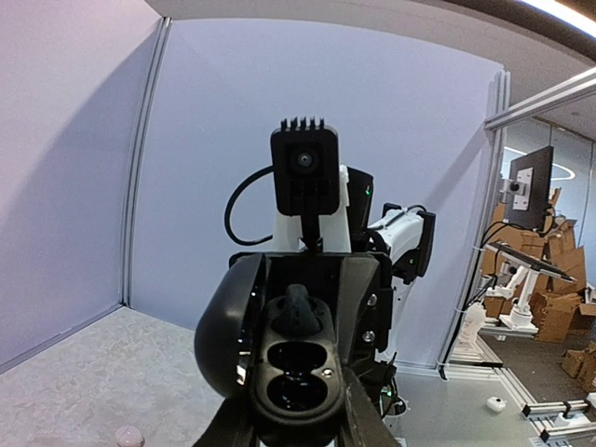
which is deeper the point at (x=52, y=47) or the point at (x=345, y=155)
The more distant is the point at (x=345, y=155).
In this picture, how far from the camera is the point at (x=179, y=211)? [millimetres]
The camera is 898 millimeters from the point at (x=179, y=211).
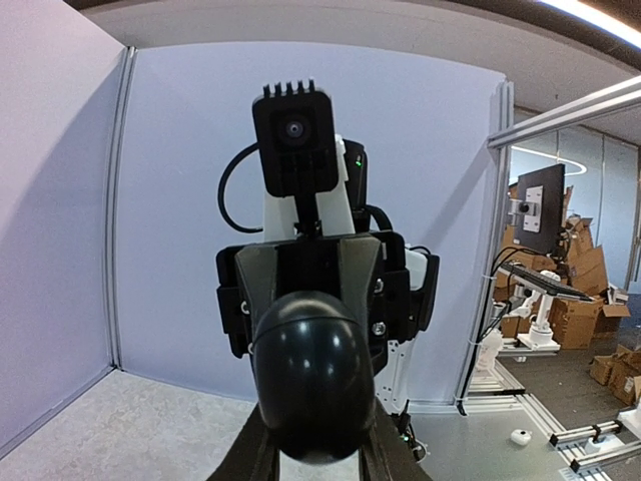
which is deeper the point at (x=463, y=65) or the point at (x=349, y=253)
The more distant is the point at (x=463, y=65).
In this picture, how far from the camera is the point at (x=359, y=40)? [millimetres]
The camera is 2576 millimeters from the point at (x=359, y=40).
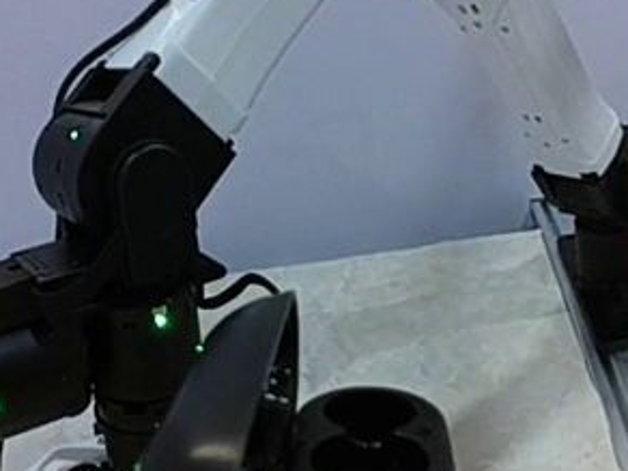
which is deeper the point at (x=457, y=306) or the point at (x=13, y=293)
The more distant is the point at (x=457, y=306).
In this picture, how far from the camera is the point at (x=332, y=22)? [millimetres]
The camera is 754 millimeters from the point at (x=332, y=22).
